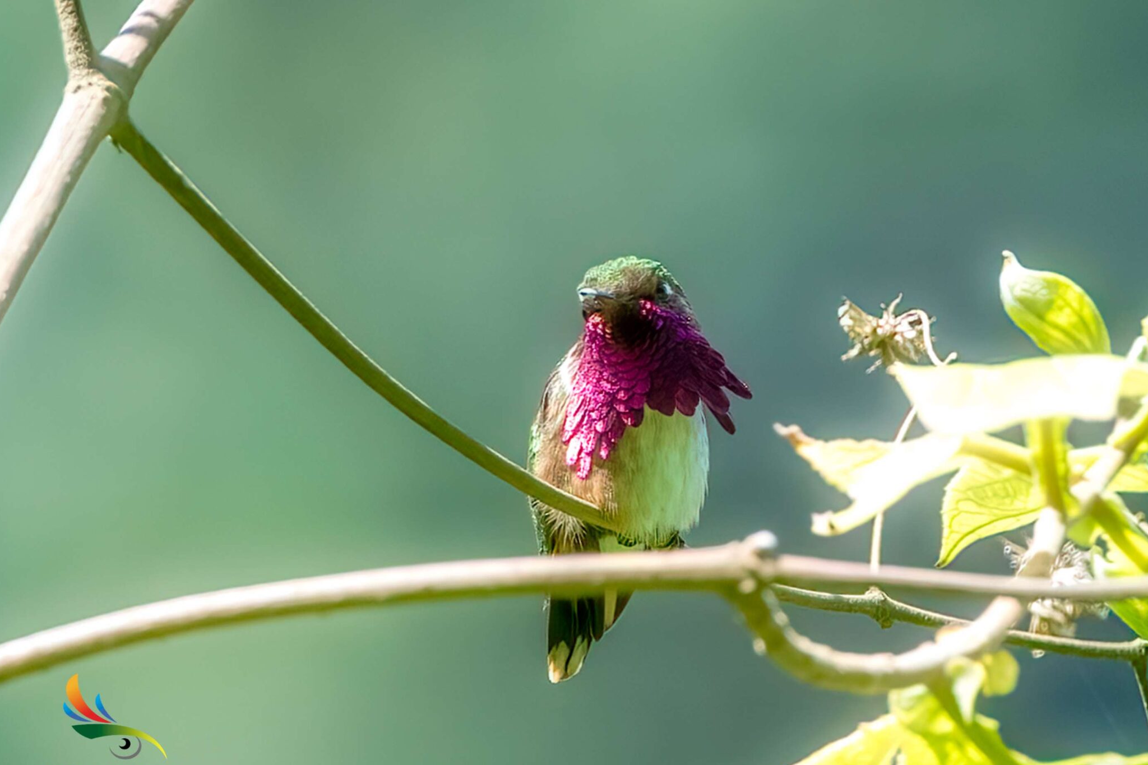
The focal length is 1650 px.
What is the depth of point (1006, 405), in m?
0.174
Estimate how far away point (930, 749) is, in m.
0.182
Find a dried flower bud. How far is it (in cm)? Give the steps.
Pixel: (1058, 607)
Edges: (1059, 550), (1067, 636)
Apparent span = sqrt((1067 - 1059)^2 + (636 - 550)^2) = 86 px
Physical span ≈ 1.5 cm
Distance = focal length * physical span / apparent span = 1650 * 1.5 / 86 = 28.8 cm
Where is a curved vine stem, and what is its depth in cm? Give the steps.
Pixel: (336, 338)
Edges: (112, 135), (611, 527)
Apparent span = sqrt((611 - 112)^2 + (527 - 135)^2) = 635 px
Physical span ≈ 9.6 cm
Distance = focal length * physical span / apparent span = 1650 * 9.6 / 635 = 24.9 cm
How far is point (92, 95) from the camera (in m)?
0.213
